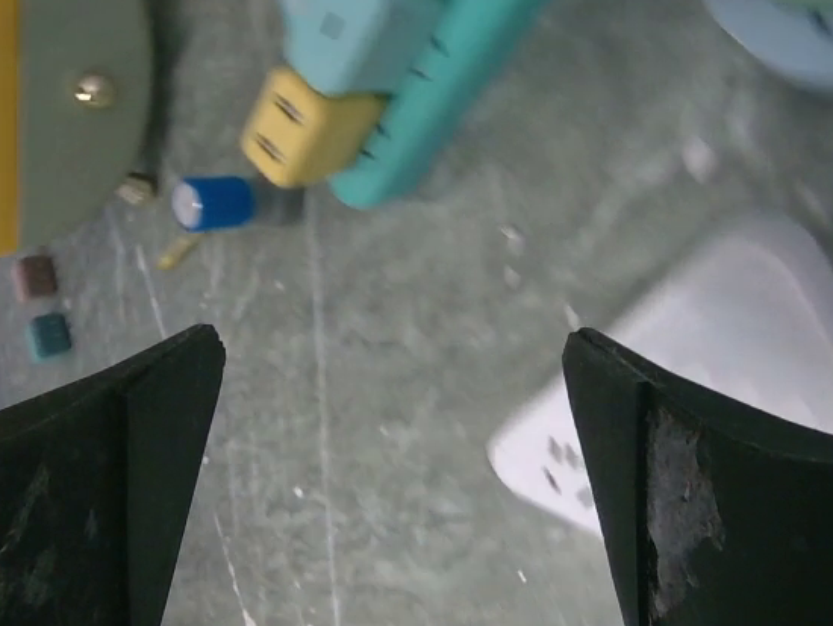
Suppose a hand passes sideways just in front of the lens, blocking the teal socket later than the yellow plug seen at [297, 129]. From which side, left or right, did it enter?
Left
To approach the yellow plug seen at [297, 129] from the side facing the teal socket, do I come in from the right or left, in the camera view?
Right
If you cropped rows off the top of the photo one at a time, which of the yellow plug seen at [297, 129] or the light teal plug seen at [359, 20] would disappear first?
The light teal plug
